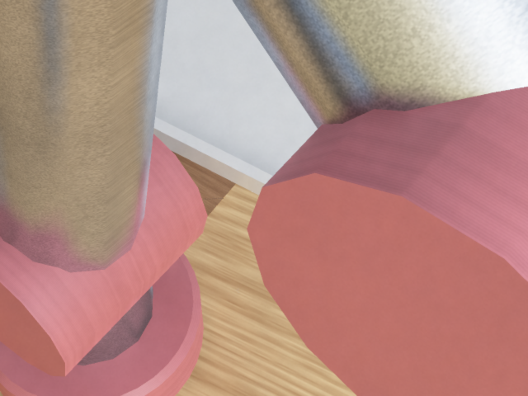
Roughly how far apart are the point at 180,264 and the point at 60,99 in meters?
0.258

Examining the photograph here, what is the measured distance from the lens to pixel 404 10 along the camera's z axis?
203 mm

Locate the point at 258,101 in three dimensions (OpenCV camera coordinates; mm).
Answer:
(-3, -62, 713)

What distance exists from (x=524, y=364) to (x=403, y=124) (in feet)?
0.164

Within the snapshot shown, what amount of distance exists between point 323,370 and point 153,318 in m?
0.100

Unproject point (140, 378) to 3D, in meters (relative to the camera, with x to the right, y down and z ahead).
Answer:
(-0.064, 0.093, 0.572)

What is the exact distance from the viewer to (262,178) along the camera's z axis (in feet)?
2.182

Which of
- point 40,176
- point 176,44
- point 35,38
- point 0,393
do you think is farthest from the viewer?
point 176,44

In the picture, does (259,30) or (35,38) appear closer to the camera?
(259,30)

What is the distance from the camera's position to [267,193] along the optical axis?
226mm

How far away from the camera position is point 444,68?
0.206 m

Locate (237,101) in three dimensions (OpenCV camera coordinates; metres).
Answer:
(-0.017, -0.062, 0.713)

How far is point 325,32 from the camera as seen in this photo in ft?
0.693

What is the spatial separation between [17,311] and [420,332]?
30.1 centimetres

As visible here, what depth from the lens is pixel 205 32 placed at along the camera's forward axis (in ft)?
2.450

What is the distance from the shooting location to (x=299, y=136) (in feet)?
2.289

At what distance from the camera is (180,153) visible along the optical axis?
2.270ft

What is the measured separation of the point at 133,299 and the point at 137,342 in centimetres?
6.2

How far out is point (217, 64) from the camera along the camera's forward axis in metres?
0.731

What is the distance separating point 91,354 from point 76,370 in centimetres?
1.5

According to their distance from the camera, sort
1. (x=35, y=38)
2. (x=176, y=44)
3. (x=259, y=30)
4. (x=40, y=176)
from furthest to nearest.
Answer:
1. (x=176, y=44)
2. (x=40, y=176)
3. (x=35, y=38)
4. (x=259, y=30)

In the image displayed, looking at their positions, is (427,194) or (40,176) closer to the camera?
(427,194)

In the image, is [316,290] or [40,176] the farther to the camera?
[40,176]
